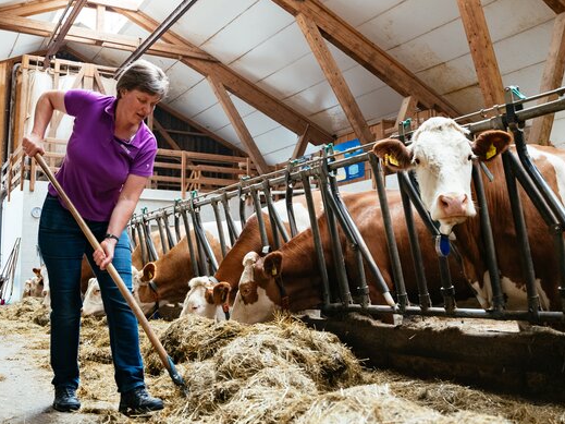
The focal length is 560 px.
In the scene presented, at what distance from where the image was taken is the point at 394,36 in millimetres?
10303

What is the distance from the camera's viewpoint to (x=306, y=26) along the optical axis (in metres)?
10.4

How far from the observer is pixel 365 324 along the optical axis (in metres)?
3.61

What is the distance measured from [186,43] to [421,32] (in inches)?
281

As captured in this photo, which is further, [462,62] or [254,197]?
[462,62]

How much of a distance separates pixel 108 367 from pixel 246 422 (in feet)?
6.69

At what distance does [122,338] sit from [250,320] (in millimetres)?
2049

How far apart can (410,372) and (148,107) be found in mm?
2024

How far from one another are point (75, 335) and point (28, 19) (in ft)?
44.5

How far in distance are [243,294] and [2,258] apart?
14.8 metres

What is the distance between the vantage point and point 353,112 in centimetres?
1055

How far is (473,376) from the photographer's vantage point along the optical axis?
9.18 feet

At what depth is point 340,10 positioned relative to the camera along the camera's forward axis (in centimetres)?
1051

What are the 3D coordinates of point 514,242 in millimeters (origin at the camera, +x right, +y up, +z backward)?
(1343, -177, -3172)

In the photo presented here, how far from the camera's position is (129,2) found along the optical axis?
1426 cm

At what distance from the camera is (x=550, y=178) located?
3272 millimetres

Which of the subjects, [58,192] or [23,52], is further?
[23,52]

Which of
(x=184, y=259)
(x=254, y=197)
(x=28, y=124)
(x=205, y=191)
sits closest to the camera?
(x=254, y=197)

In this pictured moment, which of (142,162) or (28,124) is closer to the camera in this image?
(142,162)

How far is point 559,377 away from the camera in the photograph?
2.44 meters

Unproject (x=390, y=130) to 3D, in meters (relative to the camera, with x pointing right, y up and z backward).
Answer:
(2.12, 1.60, -10.84)

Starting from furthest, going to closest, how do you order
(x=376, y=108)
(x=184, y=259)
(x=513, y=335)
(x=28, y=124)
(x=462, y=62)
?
(x=28, y=124) → (x=376, y=108) → (x=462, y=62) → (x=184, y=259) → (x=513, y=335)

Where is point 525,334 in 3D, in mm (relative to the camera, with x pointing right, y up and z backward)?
(1155, -580, -2599)
